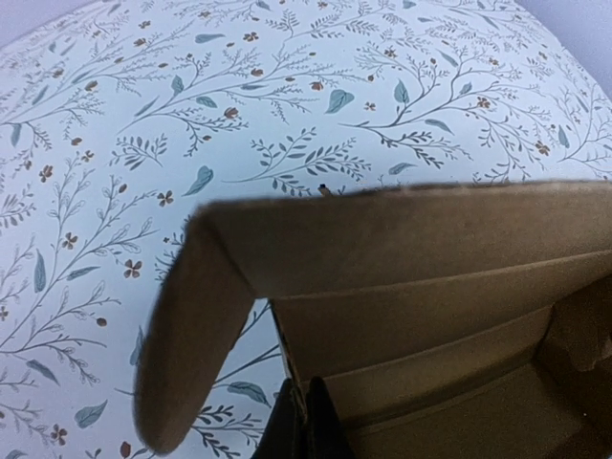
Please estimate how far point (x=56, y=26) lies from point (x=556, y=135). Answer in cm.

~66.3 cm

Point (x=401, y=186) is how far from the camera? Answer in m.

~0.230 m

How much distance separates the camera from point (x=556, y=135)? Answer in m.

~0.268 m

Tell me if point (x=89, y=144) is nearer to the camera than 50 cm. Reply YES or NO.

YES

